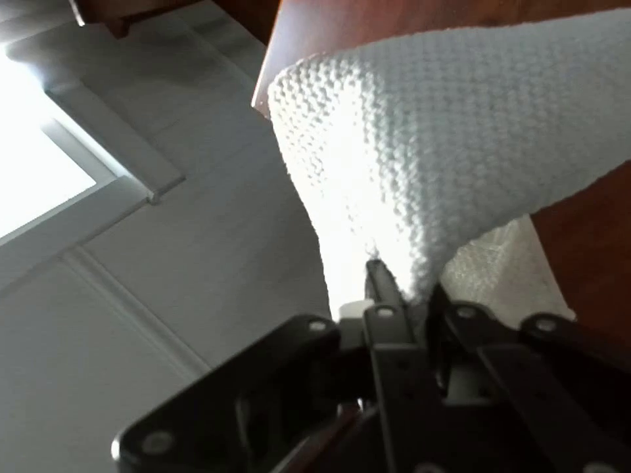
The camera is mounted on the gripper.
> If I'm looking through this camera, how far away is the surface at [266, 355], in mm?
108 mm
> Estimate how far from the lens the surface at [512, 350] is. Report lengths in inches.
4.1 in
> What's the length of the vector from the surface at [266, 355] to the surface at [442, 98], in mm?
97 mm
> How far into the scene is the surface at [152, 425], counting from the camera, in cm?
8.7 cm
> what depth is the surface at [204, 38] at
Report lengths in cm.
147.1 cm
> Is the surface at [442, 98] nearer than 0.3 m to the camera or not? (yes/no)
Yes
